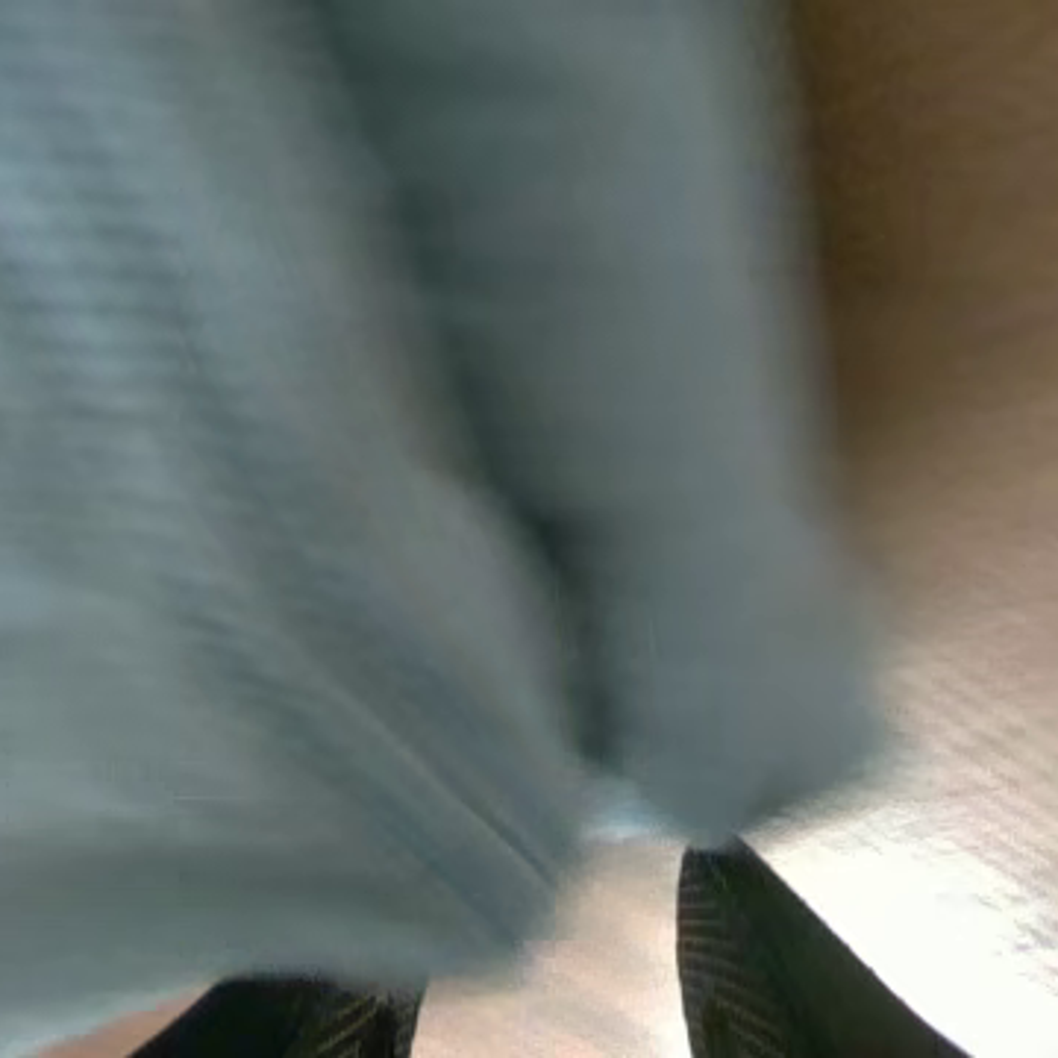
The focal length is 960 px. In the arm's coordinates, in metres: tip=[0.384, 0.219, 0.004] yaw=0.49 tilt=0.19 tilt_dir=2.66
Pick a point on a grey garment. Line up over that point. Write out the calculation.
Grey garment: at (213, 451)
Spot straight below the gripper: (559, 804)
Error right in the picture ≈ -0.038 m
Error up in the picture ≈ 0.039 m
Picture right, in the arm's axes = (cos(yaw), sin(yaw)) = (cos(0.49), sin(0.49)) = (0.882, 0.471)
Picture up, in the arm's axes = (-sin(yaw), cos(yaw)) = (-0.471, 0.882)
Move = error right × picture right + error up × picture up = -0.038 × (0.882, 0.471) + 0.039 × (-0.471, 0.882) = (-0.052, 0.017) m
New position = tip + move = (0.384, 0.219) + (-0.052, 0.017) = (0.332, 0.236) m
Length of the move = √((-0.052)² + 0.017²) = 0.055 m
Lined up already (within 0.02 m)? 0.055 ≥ 0.02, so no
